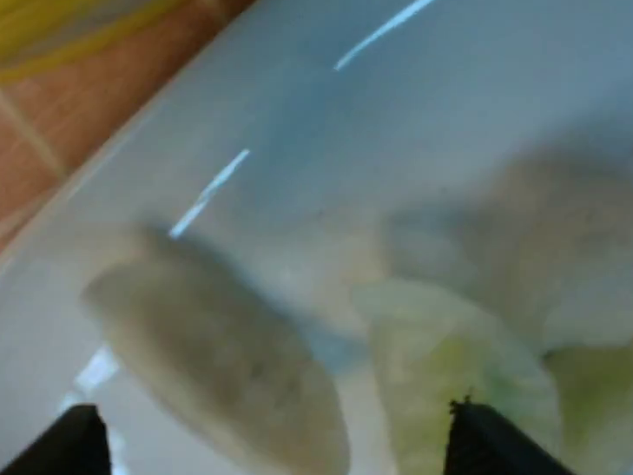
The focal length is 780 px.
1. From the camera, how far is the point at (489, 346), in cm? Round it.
Approximately 15 cm
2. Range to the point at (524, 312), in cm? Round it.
Approximately 15 cm
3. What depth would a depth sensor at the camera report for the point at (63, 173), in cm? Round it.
Approximately 16 cm
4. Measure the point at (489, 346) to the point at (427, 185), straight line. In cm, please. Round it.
Approximately 3 cm
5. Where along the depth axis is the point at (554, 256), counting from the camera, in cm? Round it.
Approximately 15 cm
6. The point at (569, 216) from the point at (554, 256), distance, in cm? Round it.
Approximately 1 cm
